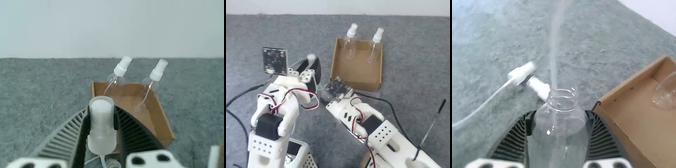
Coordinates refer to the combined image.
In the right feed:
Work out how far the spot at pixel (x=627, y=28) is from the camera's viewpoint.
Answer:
The spot at pixel (x=627, y=28) appears at a camera distance of 42.4 centimeters.
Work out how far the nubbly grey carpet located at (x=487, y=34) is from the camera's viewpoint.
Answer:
The nubbly grey carpet located at (x=487, y=34) appears at a camera distance of 31.7 centimeters.
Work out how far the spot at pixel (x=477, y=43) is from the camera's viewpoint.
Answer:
The spot at pixel (x=477, y=43) appears at a camera distance of 30.2 centimeters.
